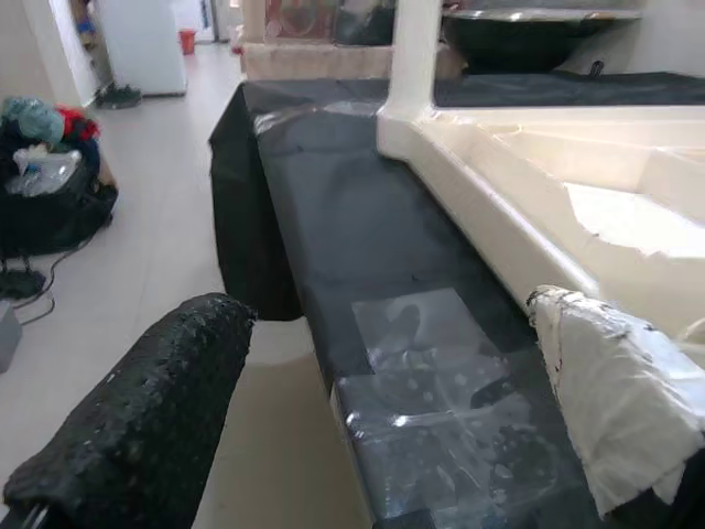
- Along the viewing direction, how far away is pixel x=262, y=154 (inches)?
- 16.4 inches.
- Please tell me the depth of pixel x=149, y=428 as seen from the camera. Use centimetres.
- 6.2 centimetres.
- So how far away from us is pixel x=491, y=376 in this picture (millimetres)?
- 183 millimetres.
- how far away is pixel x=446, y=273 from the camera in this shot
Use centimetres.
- 24.7 centimetres.
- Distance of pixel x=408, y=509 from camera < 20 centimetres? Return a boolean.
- True
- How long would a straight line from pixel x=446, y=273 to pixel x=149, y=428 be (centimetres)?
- 20.2 centimetres.
